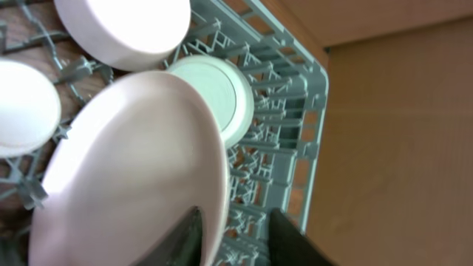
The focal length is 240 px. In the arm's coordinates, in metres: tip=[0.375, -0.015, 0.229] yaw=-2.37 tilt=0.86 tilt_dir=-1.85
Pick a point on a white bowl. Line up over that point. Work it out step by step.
White bowl: pixel (128, 32)
Spot straight below the gripper: (104, 166)
Gap right in the picture ≈ 0.014 m
Gap up in the picture ≈ 0.113 m
Picture right, in the arm's axes = (cos(yaw), sin(yaw)) = (cos(-2.37), sin(-2.37)) = (-0.717, -0.697)
Picture up, in the arm's axes = (-sin(yaw), cos(yaw)) = (0.697, -0.717)
Move = gap right * picture right + gap up * picture up = 0.014 * (-0.717, -0.697) + 0.113 * (0.697, -0.717) = (0.069, -0.091) m
New position = tip + move = (0.375, -0.015) + (0.069, -0.091) = (0.444, -0.106) m
Length of the move = sqrt(0.069^2 + (-0.091)^2) = 0.114 m
Lined up already (within 0.02 m)? 0.114 >= 0.02, so no
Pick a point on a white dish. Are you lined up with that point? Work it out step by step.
White dish: pixel (217, 80)
Spot straight below the gripper: (104, 166)
Gap right in the picture ≈ 0.094 m
Gap up in the picture ≈ 0.080 m
Picture right, in the arm's axes = (cos(yaw), sin(yaw)) = (cos(-2.37), sin(-2.37)) = (-0.717, -0.697)
Picture up, in the arm's axes = (-sin(yaw), cos(yaw)) = (0.697, -0.717)
Move = gap right * picture right + gap up * picture up = 0.094 * (-0.717, -0.697) + 0.080 * (0.697, -0.717) = (-0.012, -0.123) m
New position = tip + move = (0.375, -0.015) + (-0.012, -0.123) = (0.363, -0.138) m
Length of the move = sqrt((-0.012)^2 + (-0.123)^2) = 0.124 m
Lined up (within 0.02 m)? 0.124 >= 0.02, so no
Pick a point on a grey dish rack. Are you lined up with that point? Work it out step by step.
Grey dish rack: pixel (275, 152)
Spot straight below the gripper: (104, 166)
Gap right in the picture ≈ 0.299 m
Gap up in the picture ≈ -0.016 m, after correcting for the viewing angle (in raw pixels, the point is above the landing spot)
Picture right, in the arm's axes = (cos(yaw), sin(yaw)) = (cos(-2.37), sin(-2.37)) = (-0.717, -0.697)
Picture up, in the arm's axes = (-sin(yaw), cos(yaw)) = (0.697, -0.717)
Move = gap right * picture right + gap up * picture up = 0.299 * (-0.717, -0.697) + (-0.016) * (0.697, -0.717) = (-0.226, -0.197) m
New position = tip + move = (0.375, -0.015) + (-0.226, -0.197) = (0.149, -0.212) m
Length of the move = sqrt((-0.226)^2 + (-0.197)^2) = 0.300 m
Lined up (within 0.02 m)? 0.300 >= 0.02, so no
